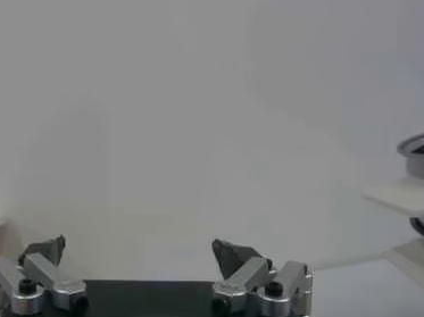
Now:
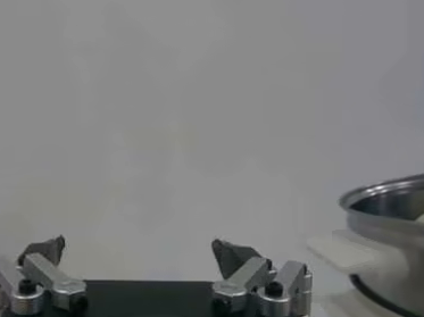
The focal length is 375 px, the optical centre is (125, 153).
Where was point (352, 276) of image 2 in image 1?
[417, 224]
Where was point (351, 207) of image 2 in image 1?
[412, 152]
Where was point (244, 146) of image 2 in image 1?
[281, 107]
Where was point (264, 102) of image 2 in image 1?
[299, 61]
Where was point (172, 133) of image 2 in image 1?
[205, 100]
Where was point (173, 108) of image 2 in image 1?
[205, 75]
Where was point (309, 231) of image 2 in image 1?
[354, 190]
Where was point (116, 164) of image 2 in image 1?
[150, 136]
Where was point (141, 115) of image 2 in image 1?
[172, 84]
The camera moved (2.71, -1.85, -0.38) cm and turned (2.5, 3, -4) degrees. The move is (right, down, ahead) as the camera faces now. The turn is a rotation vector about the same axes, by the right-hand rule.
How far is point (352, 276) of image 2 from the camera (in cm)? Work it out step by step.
Match in image 1: (417, 224)
Lens distortion: too large to triangulate
Estimated depth ≈ 34.7 cm
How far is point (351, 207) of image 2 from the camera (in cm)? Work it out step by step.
Match in image 1: (412, 152)
Lens distortion: small
With the camera's turn undone = (412, 152) rotated by (-2.5, -3, 4) degrees = (381, 187)
Parallax in x = 381 − 351 = 30 px
Pixels from centre = 381 − 125 = 256 px
Depth = (focal length × move right − pixels from centre × move ahead) ÷ parallax = (375 × 2.71 − 256 × (-0.38)) ÷ 30 = (1016.25 − (-97.28)) ÷ 30 = 1113.53 ÷ 30 = 37.1 cm
